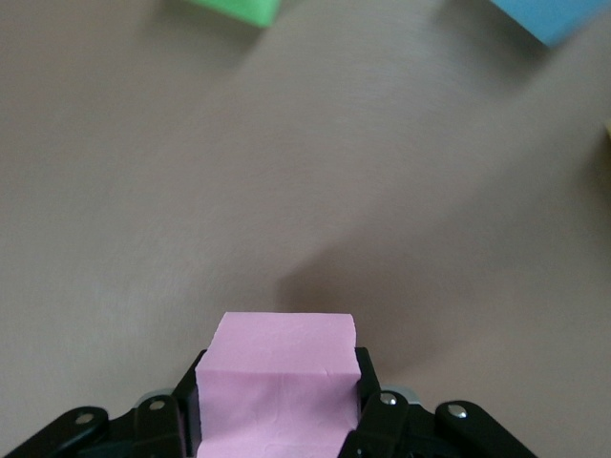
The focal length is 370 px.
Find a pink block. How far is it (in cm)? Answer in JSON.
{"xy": [279, 374], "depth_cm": 12.5}
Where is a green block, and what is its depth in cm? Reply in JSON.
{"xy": [253, 16], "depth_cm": 19.3}
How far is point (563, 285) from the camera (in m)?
0.199
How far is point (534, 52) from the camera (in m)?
0.186
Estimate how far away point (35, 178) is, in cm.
21.9
